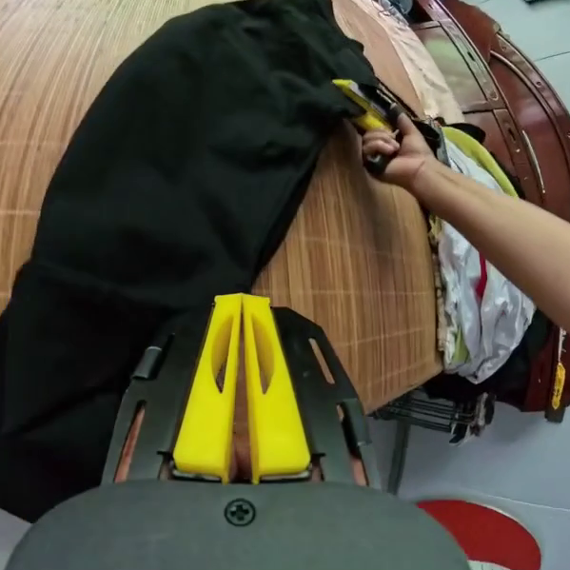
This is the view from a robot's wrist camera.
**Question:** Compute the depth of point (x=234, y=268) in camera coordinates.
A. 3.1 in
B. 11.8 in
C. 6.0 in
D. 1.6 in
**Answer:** B.

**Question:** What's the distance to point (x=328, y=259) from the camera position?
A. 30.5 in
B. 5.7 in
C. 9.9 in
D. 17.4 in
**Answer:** D.

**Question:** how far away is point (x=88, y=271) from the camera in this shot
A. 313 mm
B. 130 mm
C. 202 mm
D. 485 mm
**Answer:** C.

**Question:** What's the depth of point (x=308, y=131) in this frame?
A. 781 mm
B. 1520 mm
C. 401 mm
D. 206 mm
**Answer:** C.

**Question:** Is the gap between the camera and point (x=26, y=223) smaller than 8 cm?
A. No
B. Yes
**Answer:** A.

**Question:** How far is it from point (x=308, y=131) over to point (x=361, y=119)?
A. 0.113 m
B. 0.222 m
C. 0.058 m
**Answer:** A.

